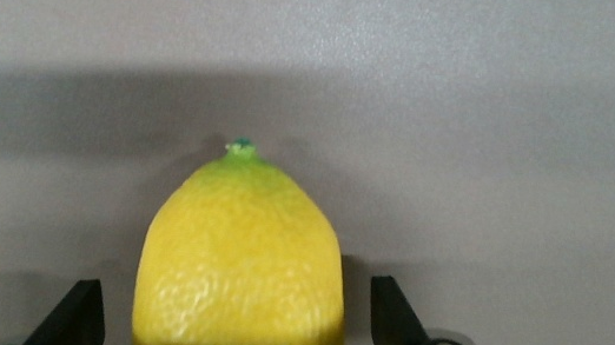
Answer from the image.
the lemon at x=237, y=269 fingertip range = 2.4 inches
